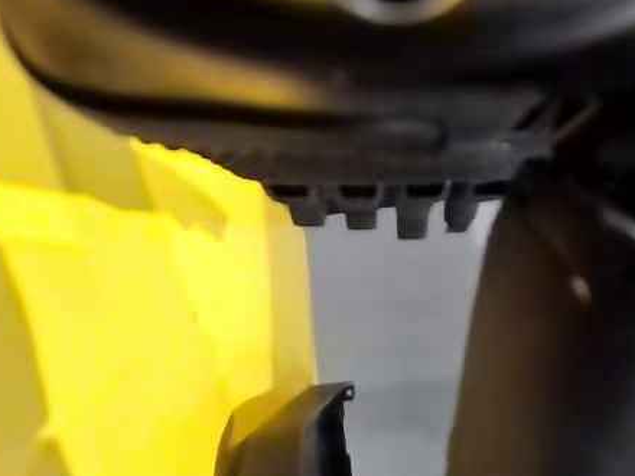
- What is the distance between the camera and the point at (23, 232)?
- Looks like 141 mm.
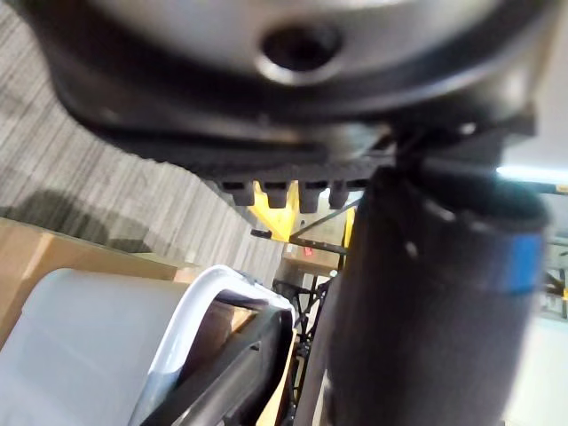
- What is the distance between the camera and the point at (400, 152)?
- Looks like 50 mm.
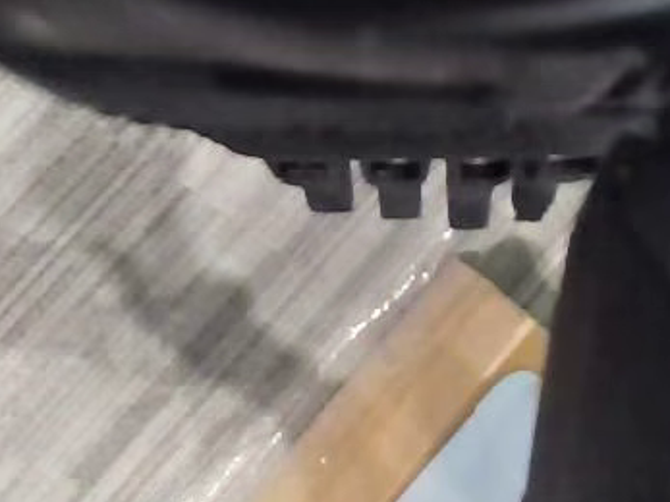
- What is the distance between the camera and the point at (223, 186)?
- Looks like 695 mm.
